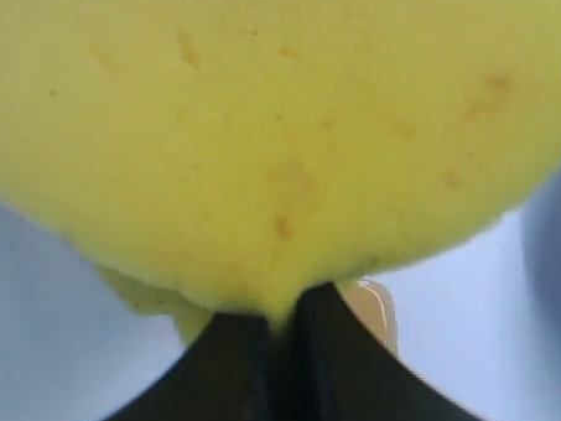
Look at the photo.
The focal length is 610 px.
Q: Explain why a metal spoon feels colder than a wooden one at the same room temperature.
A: Metal conducts heat away from your hand faster than wood does.
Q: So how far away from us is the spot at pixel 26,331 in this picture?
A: about 20.4 centimetres
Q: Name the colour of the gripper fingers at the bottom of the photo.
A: Black or dark grey
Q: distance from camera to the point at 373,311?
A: about 22.5 centimetres
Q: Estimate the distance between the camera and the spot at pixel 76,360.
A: about 21.0 centimetres
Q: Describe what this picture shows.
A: A blurry close-up of a yellow, brown-speckled item held by dark gripper fingers above a pale surface, with a tan object partly visible behind it.
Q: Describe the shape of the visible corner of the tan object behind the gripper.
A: Rounded
